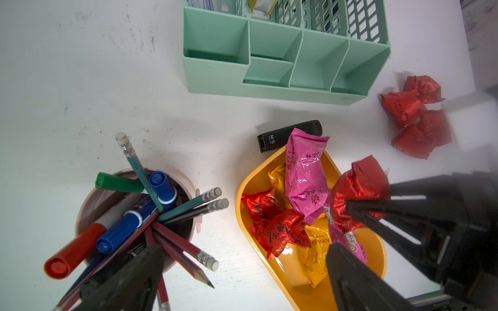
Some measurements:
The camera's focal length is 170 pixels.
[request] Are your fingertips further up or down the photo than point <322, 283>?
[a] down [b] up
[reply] b
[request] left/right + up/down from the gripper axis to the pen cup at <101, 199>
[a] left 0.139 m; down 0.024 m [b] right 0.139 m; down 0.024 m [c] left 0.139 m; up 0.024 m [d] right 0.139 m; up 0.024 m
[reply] a
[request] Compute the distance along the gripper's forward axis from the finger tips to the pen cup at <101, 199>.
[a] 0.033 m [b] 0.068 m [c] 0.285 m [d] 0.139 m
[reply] b
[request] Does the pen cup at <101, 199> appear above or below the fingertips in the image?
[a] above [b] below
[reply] a
